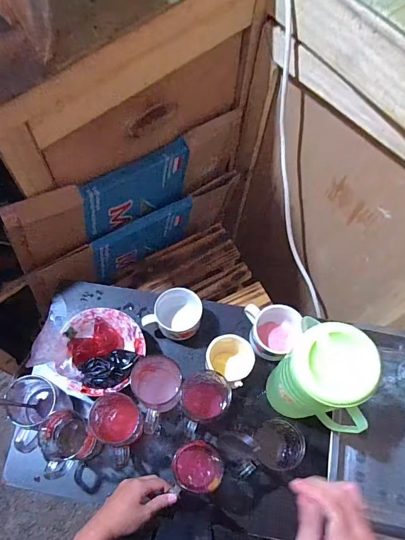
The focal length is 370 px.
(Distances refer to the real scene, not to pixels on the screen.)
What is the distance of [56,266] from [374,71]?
0.614 m

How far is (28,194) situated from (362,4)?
555 mm

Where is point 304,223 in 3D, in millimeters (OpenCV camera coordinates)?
(235, -87, 937)

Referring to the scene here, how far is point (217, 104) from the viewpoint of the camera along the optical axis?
831 millimetres

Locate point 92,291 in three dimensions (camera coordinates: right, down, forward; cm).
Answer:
(-22.0, 5.2, 71.7)

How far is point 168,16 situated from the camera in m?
0.629

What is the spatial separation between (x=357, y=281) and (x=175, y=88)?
55.1cm

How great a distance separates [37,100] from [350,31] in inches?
18.17

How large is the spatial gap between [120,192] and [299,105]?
37.3cm

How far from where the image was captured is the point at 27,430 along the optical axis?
0.502 m

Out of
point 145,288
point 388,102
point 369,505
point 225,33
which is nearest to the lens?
point 369,505

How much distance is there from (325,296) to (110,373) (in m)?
0.631

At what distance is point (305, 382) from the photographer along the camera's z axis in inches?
18.43

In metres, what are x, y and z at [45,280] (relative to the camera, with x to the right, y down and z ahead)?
(-0.324, 0.030, 0.742)

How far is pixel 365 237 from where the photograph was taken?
2.690 feet

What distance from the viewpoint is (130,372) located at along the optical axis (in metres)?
0.586

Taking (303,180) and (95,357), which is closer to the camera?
(95,357)

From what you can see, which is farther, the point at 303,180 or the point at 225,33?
the point at 303,180

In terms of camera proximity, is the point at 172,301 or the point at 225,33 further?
the point at 225,33

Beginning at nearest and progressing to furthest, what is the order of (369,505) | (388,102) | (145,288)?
(369,505) < (388,102) < (145,288)

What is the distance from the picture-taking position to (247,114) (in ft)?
2.890

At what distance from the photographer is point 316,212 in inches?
35.26

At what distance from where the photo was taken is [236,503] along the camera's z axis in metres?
0.530
